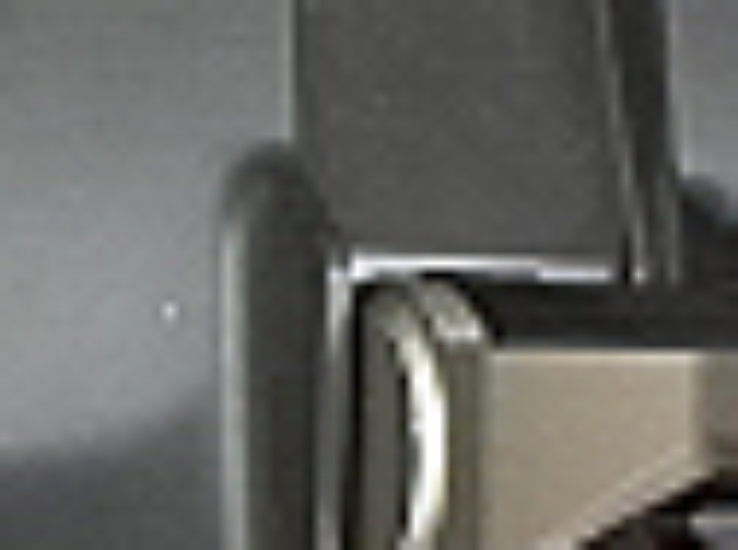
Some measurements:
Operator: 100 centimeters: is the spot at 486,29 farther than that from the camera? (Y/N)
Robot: N
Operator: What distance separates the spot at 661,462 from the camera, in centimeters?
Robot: I'd say 30.9 centimeters.
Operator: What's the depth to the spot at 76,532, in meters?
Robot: It's about 0.371 meters away.
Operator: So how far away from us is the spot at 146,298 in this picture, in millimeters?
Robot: The depth is 400 millimeters.
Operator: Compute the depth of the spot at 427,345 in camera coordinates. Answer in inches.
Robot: 14.6 inches from the camera.
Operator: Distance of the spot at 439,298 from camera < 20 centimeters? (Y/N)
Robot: N
